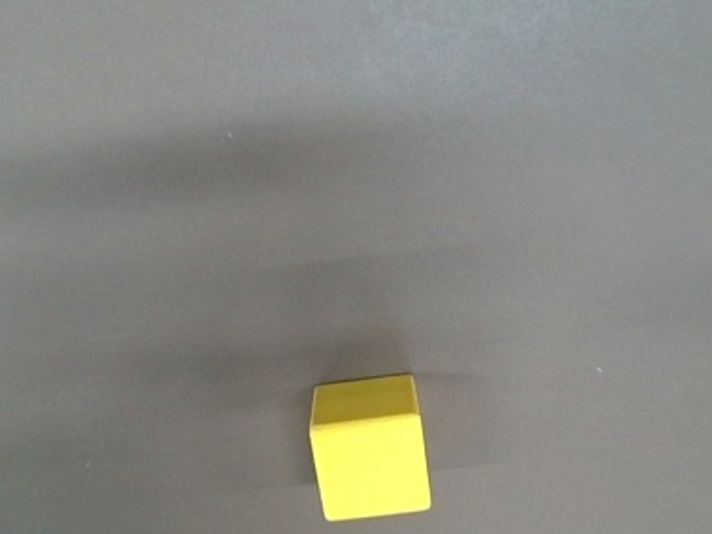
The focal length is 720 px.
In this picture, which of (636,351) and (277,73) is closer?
(277,73)

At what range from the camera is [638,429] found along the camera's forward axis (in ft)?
1.194

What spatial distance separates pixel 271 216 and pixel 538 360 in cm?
14.9

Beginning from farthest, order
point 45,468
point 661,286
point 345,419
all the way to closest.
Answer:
1. point 45,468
2. point 661,286
3. point 345,419

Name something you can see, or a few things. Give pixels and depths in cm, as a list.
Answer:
- block (368,447): 31.5 cm

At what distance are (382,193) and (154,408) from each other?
0.526 feet

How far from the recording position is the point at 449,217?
0.337 m

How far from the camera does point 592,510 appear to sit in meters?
0.376

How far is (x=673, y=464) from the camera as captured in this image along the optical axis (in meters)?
0.369

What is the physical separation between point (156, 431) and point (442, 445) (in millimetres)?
149

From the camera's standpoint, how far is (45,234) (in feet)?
1.120

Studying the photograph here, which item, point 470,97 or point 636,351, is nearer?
point 470,97

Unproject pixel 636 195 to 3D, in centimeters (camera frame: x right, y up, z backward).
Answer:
(12.9, 3.3, -33.3)

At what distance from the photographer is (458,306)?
34.8 cm

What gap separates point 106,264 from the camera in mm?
345

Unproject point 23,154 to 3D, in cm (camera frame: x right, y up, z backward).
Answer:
(-15.4, 5.2, -33.1)

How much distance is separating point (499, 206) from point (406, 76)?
2.86 inches

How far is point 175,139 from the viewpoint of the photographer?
1.081 feet
